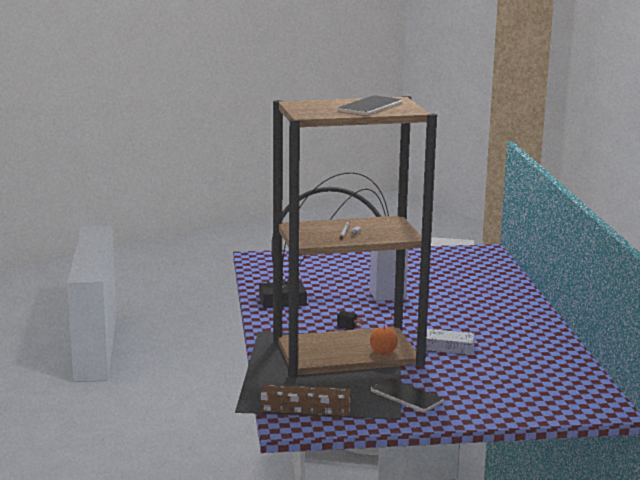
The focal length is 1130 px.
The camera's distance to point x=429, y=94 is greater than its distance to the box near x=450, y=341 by 12.1ft.
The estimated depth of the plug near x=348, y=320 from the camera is 9.0ft.
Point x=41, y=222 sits 17.8ft from the camera.
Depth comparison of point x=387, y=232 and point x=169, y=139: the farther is point x=169, y=139.
